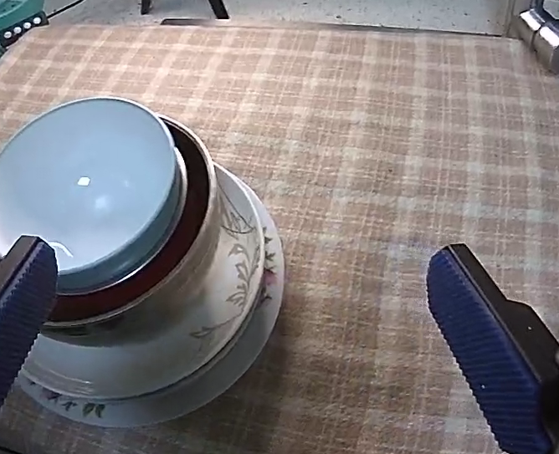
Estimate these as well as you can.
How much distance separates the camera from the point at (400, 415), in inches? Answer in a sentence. From the lens, the point at (400, 415) is about 11.4 inches away.
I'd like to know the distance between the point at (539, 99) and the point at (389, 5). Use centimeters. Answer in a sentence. A straight line from the point at (539, 99) to the point at (389, 5) would be 23.2 centimeters long.
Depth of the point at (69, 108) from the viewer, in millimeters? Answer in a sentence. From the lens, the point at (69, 108) is about 269 millimeters away.
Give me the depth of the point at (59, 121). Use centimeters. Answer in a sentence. From the lens, the point at (59, 121) is about 26.7 centimeters away.
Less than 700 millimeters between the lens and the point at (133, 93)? yes
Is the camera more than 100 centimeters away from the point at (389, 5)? no
